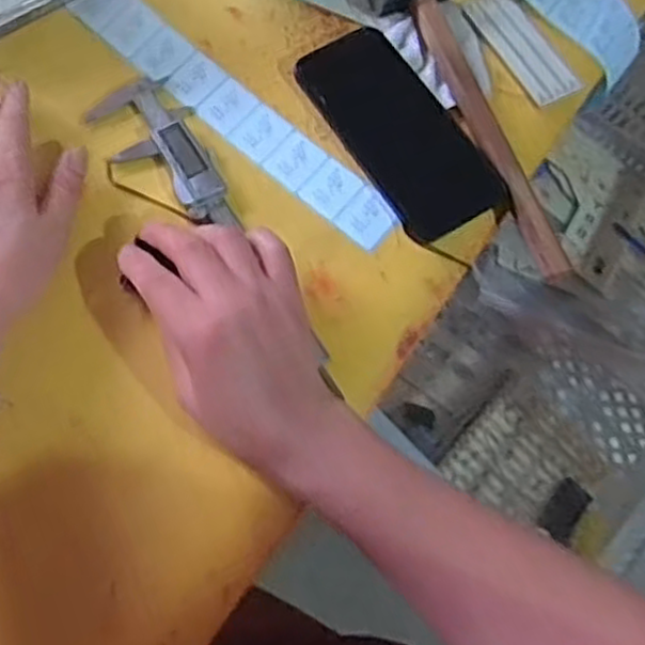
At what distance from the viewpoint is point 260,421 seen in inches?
16.81

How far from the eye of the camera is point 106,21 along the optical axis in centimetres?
52.7

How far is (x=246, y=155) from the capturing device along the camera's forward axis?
1.721 feet

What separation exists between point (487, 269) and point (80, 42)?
568 mm

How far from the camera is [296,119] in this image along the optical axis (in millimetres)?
542

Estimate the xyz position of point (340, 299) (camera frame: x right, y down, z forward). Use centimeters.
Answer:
(0.9, -1.8, 51.2)

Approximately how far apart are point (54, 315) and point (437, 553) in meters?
0.252

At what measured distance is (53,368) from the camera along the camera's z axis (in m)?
0.459

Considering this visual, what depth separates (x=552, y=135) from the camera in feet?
1.973

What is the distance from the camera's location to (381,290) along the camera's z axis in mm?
520

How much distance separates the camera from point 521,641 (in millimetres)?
424

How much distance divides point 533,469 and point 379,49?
1.724ft

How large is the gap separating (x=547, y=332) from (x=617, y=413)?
12.8 centimetres

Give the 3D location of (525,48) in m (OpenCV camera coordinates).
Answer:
(0.157, -0.216, 0.600)

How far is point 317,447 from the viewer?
0.430m

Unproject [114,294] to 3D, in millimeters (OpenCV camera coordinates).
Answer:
(-132, -19, 476)
